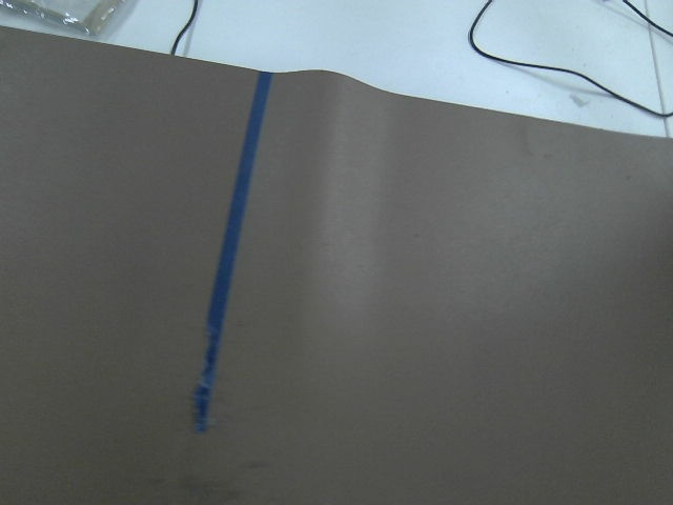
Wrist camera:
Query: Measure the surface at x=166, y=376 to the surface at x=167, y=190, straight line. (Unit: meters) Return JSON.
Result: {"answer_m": 0.125}
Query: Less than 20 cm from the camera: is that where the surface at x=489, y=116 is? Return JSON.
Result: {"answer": false}
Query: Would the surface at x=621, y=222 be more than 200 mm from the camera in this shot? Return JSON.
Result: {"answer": true}
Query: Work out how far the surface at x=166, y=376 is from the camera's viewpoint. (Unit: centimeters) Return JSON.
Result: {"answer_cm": 29.3}
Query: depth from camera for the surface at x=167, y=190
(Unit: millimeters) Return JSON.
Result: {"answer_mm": 337}
